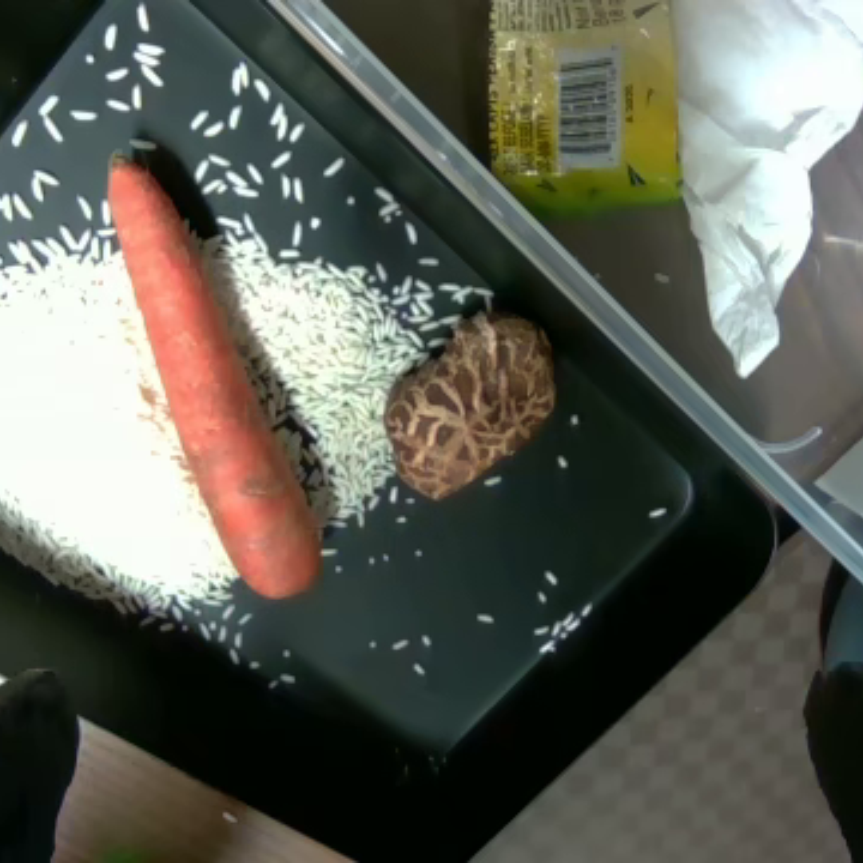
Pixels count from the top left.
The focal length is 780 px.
Which way, left or right, should you tell someone standing behind the camera and facing the same way to turn so the carrot is straight ahead?
Left.

To lose sight of the carrot as quickly as possible by panning, which way should the camera go, right or left?
Right.

